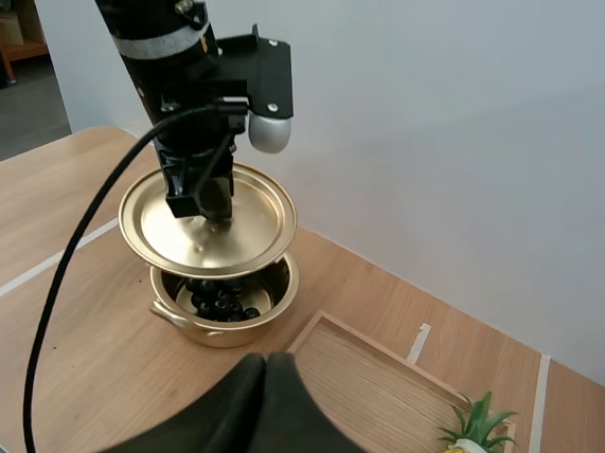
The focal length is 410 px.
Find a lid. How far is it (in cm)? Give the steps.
Position in the image: (193, 248)
Edges: (121, 229), (296, 215)
Size in the image = √((296 - 121)² + (229 - 215)²) = 176 px
True size ≈ 16.9 cm
Distance = focal length · true size / size in the image = 410 · 16.9 / 176 = 39.4 cm
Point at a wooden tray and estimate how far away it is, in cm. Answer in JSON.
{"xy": [387, 404], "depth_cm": 45.9}
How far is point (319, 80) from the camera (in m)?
0.506
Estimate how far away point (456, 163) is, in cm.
48.1
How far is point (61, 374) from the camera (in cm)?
41.7
